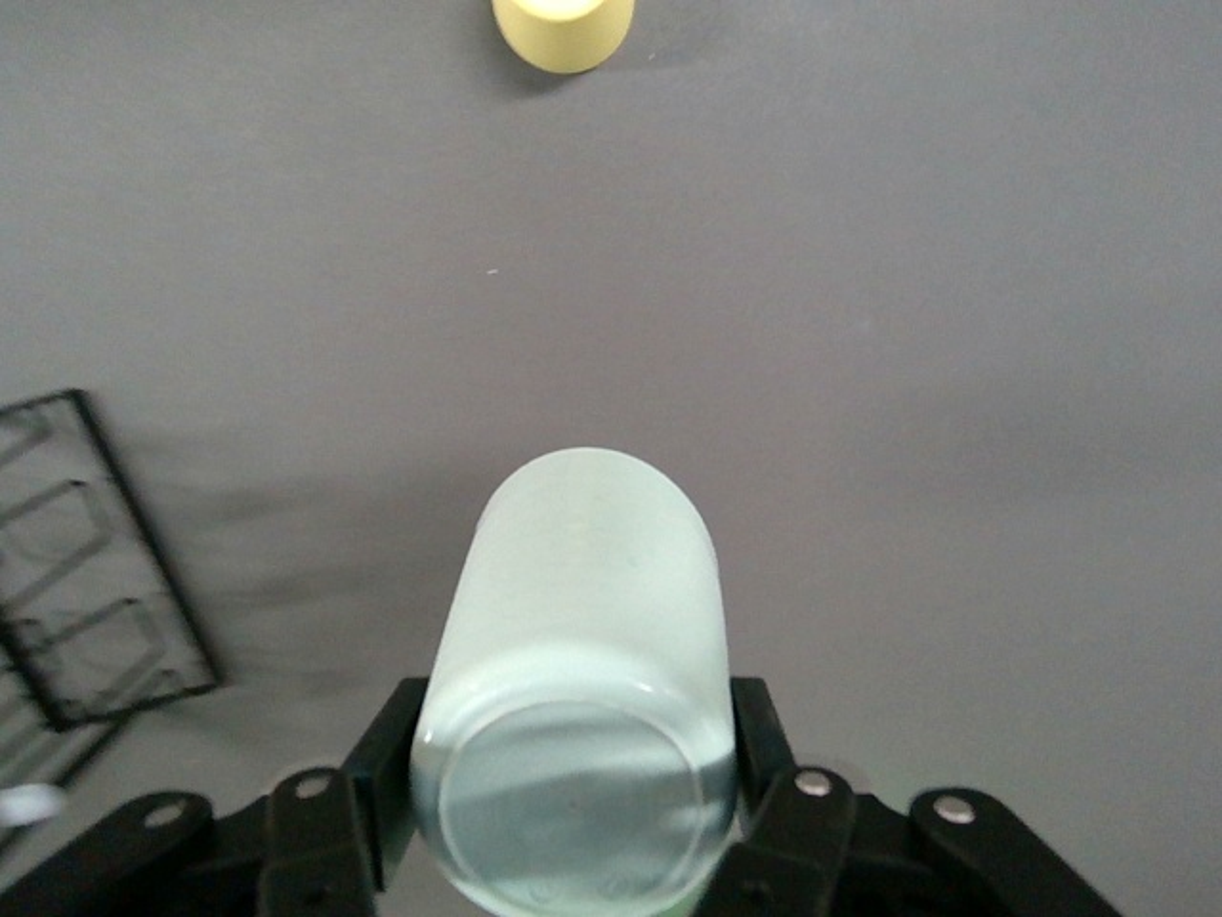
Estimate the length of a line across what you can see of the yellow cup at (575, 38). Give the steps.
Actual span ≈ 6.2 cm
Opposite edges: (505, 38), (623, 38)
Span in the image = 623 - 505 = 118 px
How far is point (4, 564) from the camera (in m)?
0.497
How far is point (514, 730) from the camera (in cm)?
12.2
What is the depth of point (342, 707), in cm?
54.3
